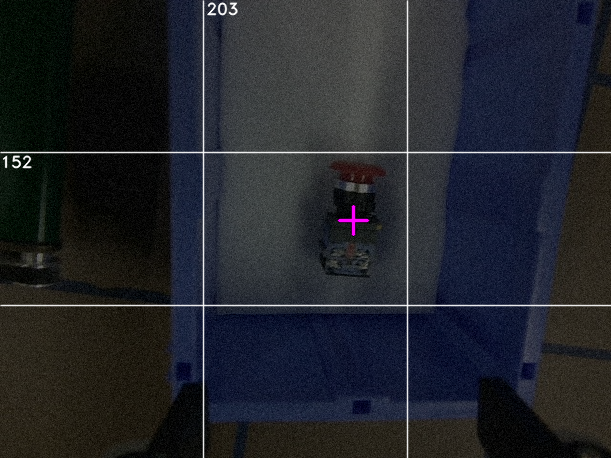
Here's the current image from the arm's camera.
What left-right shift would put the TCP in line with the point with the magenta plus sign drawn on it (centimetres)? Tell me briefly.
Estimate: 1.9 cm right.
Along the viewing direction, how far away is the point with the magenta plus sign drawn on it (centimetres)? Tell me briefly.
I'd say 29.8 cm.
